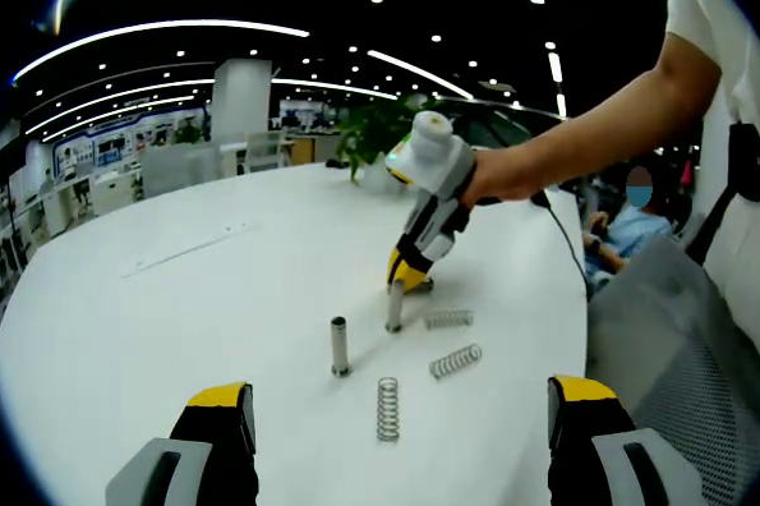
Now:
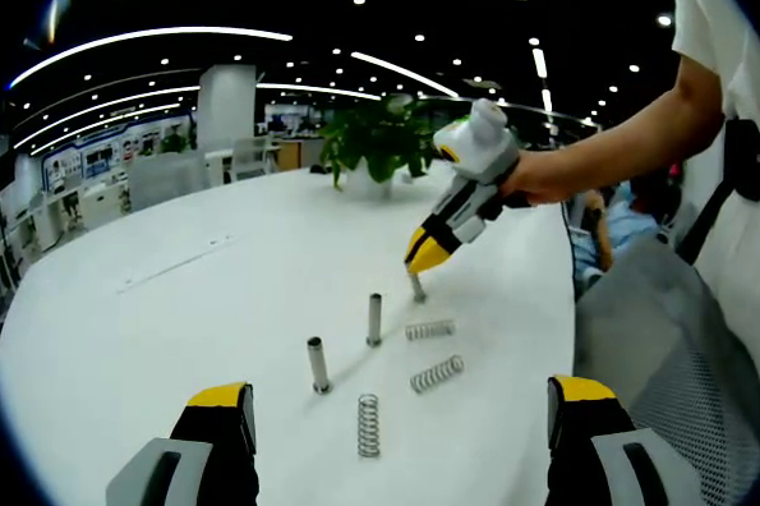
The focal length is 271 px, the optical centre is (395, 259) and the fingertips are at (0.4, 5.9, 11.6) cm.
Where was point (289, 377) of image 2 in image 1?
[305, 361]
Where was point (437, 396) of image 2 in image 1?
[454, 383]
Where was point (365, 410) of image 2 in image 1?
[385, 394]
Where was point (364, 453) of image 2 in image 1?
[383, 437]
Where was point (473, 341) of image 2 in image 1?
[488, 333]
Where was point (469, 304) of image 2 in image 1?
[484, 297]
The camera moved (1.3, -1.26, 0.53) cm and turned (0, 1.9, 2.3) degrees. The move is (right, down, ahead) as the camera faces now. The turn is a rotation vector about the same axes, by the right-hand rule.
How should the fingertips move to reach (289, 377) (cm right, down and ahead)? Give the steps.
Same point in image 1: (305, 361)
Lens distortion: too large to triangulate
Depth: about 22.1 cm
Right of the camera: about -9.9 cm
Down from the camera: about 11.0 cm
Offset = (right, down, depth) - fingertips = (-9.9, 11.0, 22.1) - (0.4, 5.9, 11.6) = (-10.3, 5.1, 10.5) cm
Between the fingers? no
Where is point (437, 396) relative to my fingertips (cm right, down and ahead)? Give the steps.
Same point in image 1: (454, 383)
Lens distortion: too large to triangulate
Depth: about 21.8 cm
Right of the camera: about 3.7 cm
Down from the camera: about 12.3 cm
Offset = (right, down, depth) - fingertips = (3.7, 12.3, 21.8) - (0.4, 5.9, 11.6) = (3.3, 6.4, 10.2) cm
Between the fingers? no
